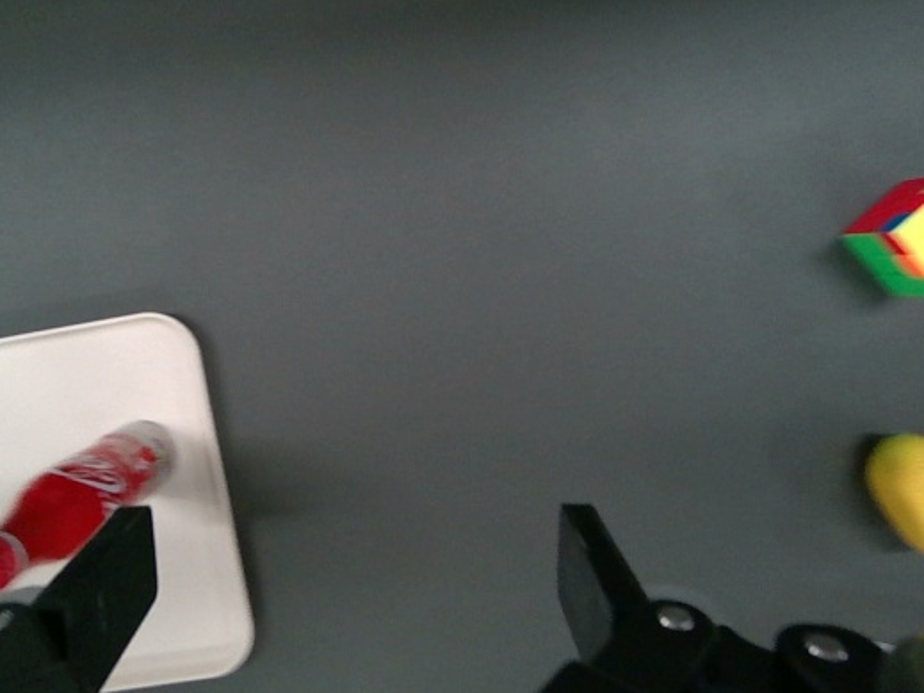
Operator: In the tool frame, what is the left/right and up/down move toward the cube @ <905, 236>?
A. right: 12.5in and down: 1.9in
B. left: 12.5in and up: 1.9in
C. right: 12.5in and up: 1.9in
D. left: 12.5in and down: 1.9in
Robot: C
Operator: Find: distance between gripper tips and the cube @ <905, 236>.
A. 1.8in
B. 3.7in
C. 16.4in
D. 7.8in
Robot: C
